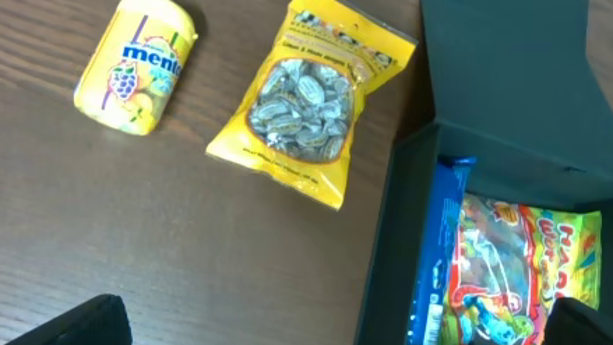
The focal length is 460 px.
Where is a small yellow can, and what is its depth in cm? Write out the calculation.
Location: (131, 73)
Opposite edges: (106, 125), (168, 0)
Size in pixels = √((168 − 106)² + (125 − 0)²) = 140 px
True size ≈ 9.7 cm
Depth = focal length × true size ÷ size in pixels = 460 × 9.7 ÷ 140 = 31.9 cm
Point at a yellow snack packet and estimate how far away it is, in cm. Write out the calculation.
Location: (337, 55)
Opposite edges: (273, 178), (353, 8)
Size in pixels = √((353 − 273)² + (178 − 8)²) = 188 px
True size ≈ 16.0 cm
Depth = focal length × true size ÷ size in pixels = 460 × 16.0 ÷ 188 = 39.1 cm
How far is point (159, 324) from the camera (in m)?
0.325
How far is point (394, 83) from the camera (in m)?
0.421
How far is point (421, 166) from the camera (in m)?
0.345
